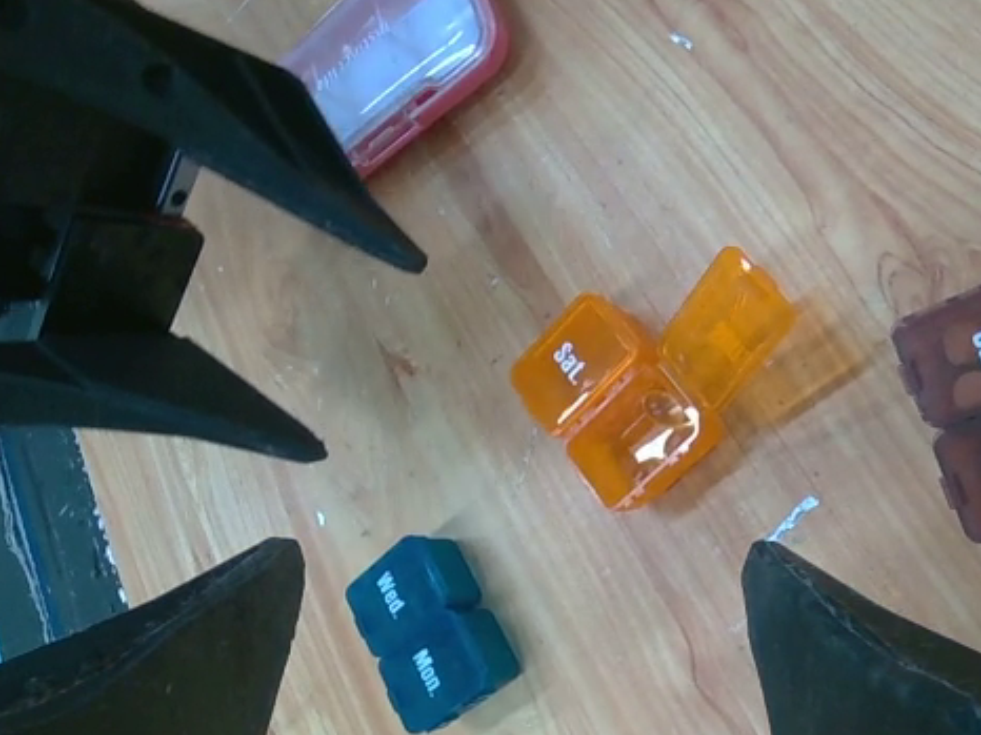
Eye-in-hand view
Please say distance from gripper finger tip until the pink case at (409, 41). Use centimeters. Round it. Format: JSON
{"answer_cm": 23}
